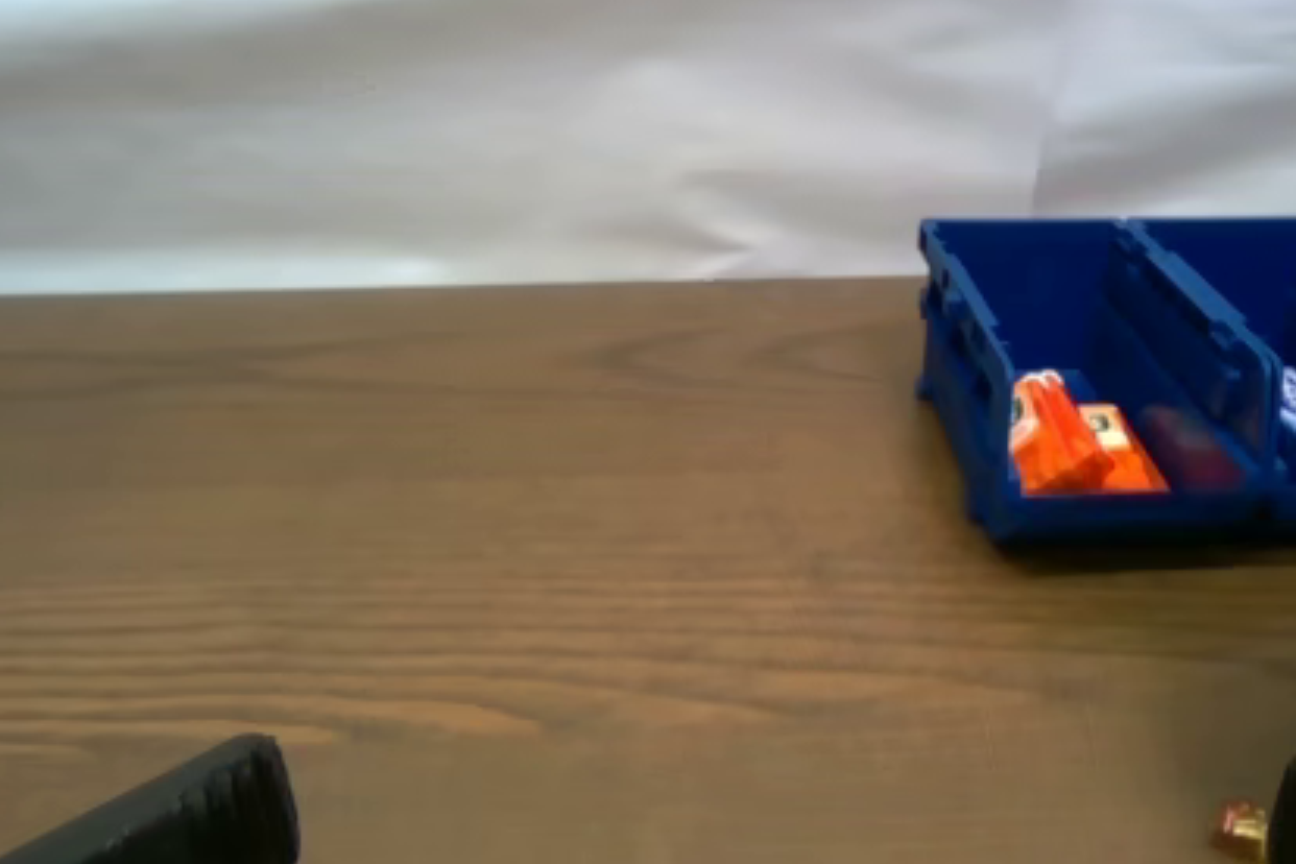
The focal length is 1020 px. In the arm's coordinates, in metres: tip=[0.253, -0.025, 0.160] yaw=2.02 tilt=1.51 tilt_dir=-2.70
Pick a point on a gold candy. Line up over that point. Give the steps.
Gold candy: at (1244, 831)
Going straight down, the gripper lands: below the image
Gap right in the image: about 0.130 m
Gap up in the image: about 0.128 m
Image right, in the arm's axes = (cos(yaw), sin(yaw)) = (cos(2.02), sin(2.02)) = (-0.434, 0.901)
Image up, in the arm's axes = (-sin(yaw), cos(yaw)) = (-0.901, -0.434)
Move = gap right * image right + gap up * image up = 0.130 * (-0.434, 0.901) + 0.128 * (-0.901, -0.434) = (-0.172, 0.062) m
Goal = tip + move = (0.253, -0.025) + (-0.172, 0.062) = (0.081, 0.037) m
Distance to move = sqrt((-0.172)^2 + 0.062^2) = 0.183 m
Already lined up (within 0.02 m)? 0.183 >= 0.02, so no
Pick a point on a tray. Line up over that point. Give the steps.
Tray: at (987, 402)
Going straight down, the gripper lands: below the image
Gap right in the image: about 0.072 m
Gap up in the image: about 0.282 m
Image right, in the arm's axes = (cos(yaw), sin(yaw)) = (cos(2.02), sin(2.02)) = (-0.434, 0.901)
Image up, in the arm's axes = (-sin(yaw), cos(yaw)) = (-0.901, -0.434)
Move = gap right * image right + gap up * image up = 0.072 * (-0.434, 0.901) + 0.282 * (-0.901, -0.434) = (-0.285, -0.058) m
Goal = tip + move = (0.253, -0.025) + (-0.285, -0.058) = (-0.032, -0.083) m
Distance to move = sqrt((-0.285)^2 + (-0.058)^2) = 0.291 m
Already lined up (within 0.02 m)? 0.291 >= 0.02, so no
